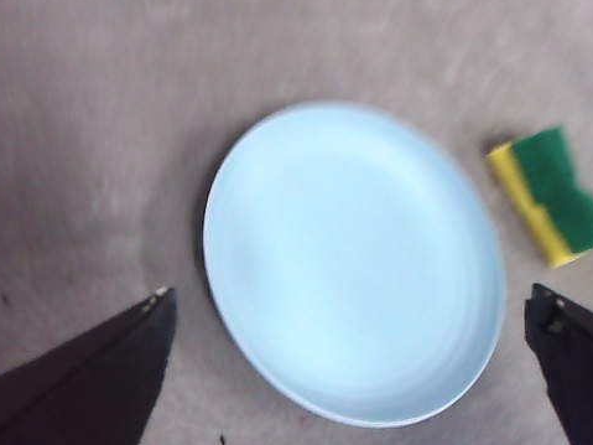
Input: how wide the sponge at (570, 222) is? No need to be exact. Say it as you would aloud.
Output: five centimetres
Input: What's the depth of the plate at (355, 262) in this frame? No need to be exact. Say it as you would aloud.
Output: thirty-six centimetres
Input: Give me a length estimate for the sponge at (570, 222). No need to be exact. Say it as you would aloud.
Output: ten centimetres
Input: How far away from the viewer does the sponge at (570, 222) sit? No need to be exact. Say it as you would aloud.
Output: forty-three centimetres
